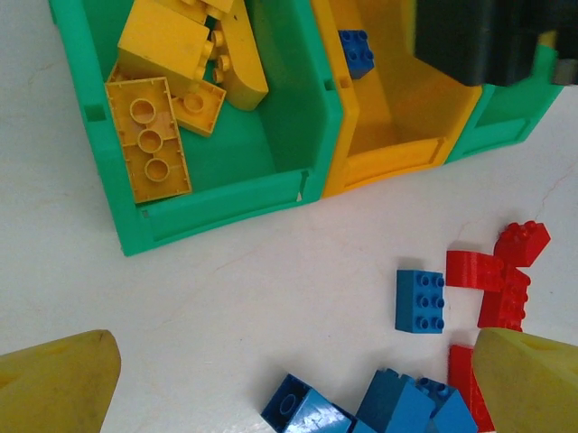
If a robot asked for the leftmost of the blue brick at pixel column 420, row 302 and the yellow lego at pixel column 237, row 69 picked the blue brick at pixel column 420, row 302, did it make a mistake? yes
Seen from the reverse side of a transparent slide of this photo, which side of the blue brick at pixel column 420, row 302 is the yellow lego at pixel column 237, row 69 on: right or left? right
